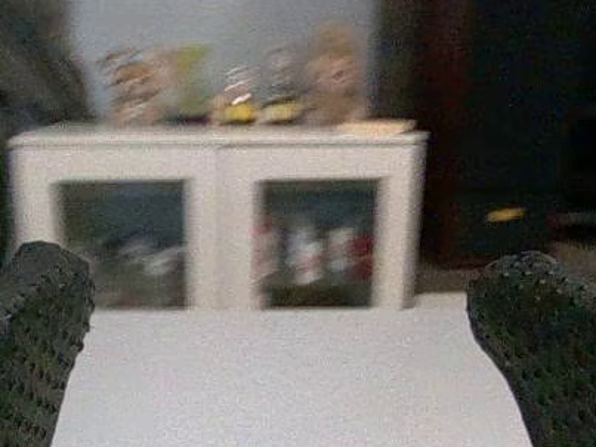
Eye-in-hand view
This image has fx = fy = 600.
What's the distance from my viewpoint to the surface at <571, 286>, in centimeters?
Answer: It's roughly 8.7 cm from the lens.
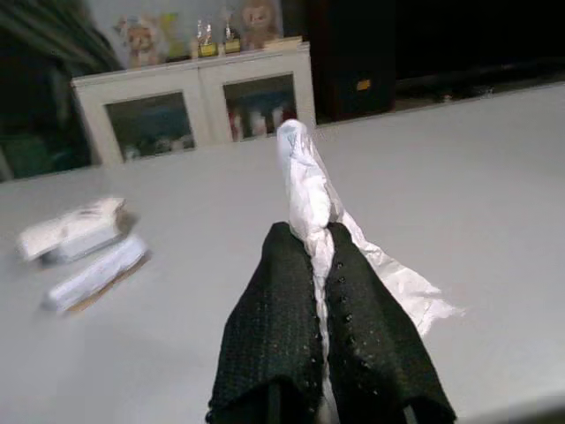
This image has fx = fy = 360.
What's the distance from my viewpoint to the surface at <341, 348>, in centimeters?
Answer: It's roughly 6.2 cm from the lens.
